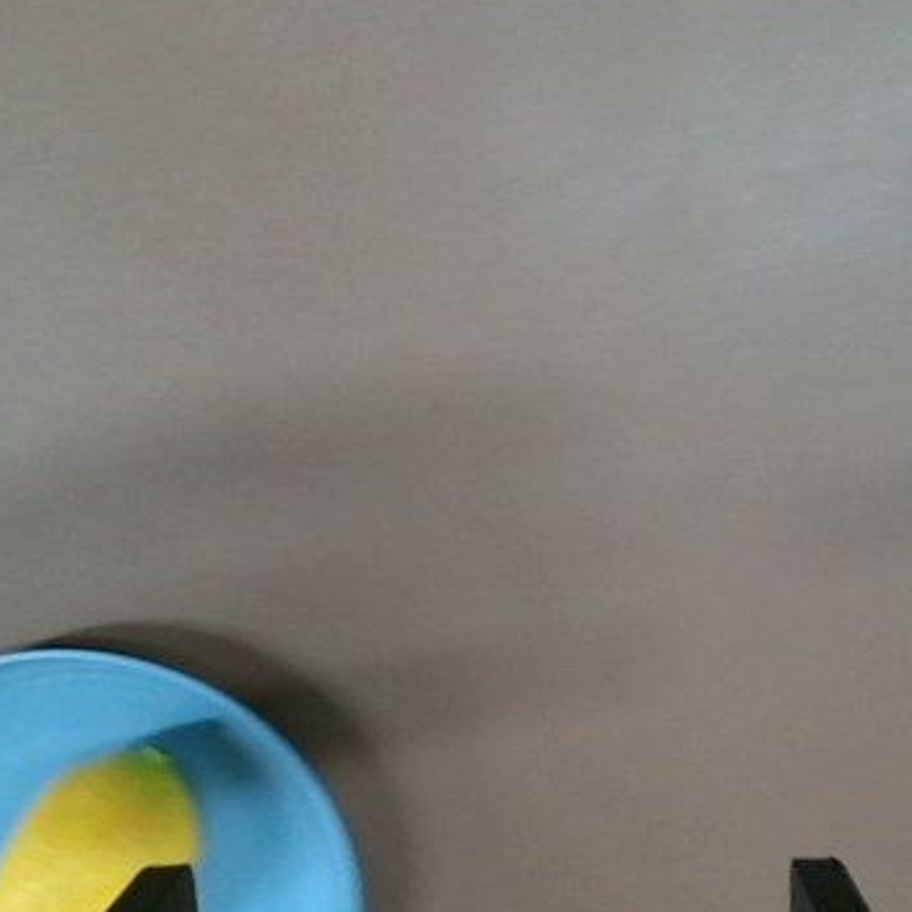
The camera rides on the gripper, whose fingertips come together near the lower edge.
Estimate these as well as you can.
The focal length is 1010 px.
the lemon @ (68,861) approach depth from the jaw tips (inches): 6.3
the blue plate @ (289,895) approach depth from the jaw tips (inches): 8.3
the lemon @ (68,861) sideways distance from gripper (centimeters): left by 15.2
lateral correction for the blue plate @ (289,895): left
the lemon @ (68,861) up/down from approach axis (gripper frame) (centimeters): down by 7.6
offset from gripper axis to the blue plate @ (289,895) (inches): left by 3.7 and down by 4.5
